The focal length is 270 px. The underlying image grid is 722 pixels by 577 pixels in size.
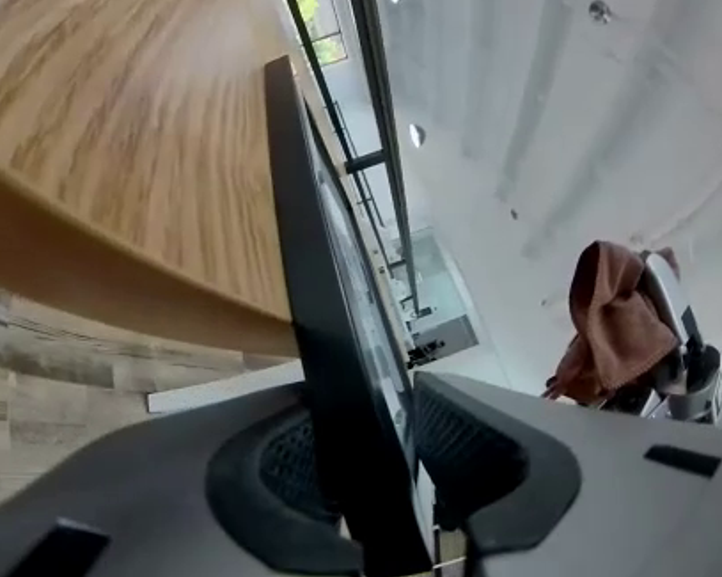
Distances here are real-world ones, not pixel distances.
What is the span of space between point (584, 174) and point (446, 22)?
161.09 inches

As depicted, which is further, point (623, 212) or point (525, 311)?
point (525, 311)

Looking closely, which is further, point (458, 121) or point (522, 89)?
point (458, 121)

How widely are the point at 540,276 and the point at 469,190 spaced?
2726 mm

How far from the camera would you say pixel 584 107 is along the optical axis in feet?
7.130

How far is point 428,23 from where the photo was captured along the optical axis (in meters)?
4.025

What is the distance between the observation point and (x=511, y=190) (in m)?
4.820

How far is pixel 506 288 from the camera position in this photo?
594.6cm

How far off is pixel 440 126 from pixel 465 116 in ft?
3.985

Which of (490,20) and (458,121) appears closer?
(490,20)

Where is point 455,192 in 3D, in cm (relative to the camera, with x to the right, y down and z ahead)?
(247.5, -250.0, 648.3)

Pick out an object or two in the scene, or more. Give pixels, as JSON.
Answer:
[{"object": "table", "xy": [52, 25]}, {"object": "cloth", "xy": [611, 320]}]

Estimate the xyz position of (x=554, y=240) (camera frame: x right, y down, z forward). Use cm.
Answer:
(344.9, -76.4, 404.2)

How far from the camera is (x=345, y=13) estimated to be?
493.4 centimetres

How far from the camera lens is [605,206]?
2570 millimetres

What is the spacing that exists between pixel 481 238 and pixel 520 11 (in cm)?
493.3

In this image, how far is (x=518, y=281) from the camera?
5521 millimetres

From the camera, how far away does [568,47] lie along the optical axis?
186.2cm
